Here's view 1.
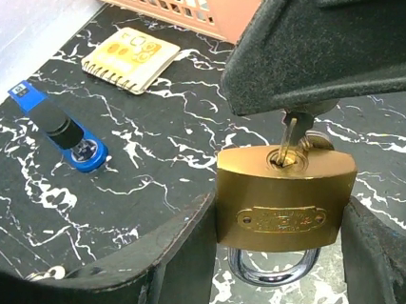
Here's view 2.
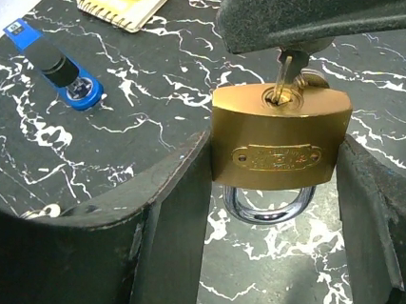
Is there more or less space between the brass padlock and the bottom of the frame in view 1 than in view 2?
Less
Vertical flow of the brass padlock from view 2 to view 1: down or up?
Down
